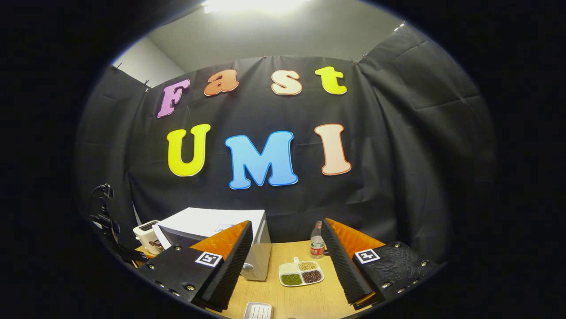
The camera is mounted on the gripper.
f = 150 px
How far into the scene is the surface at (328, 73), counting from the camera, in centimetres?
73.2 cm
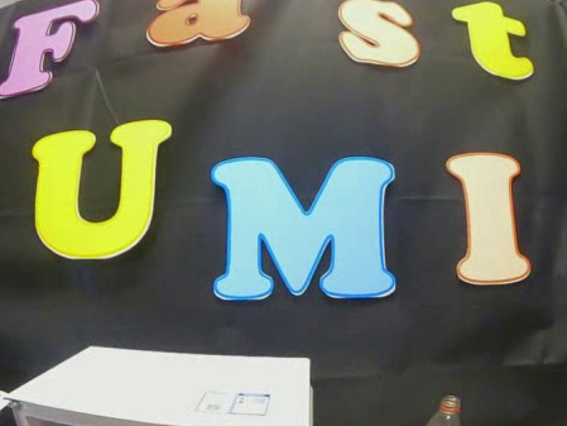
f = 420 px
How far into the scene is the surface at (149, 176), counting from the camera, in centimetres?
74.3 cm
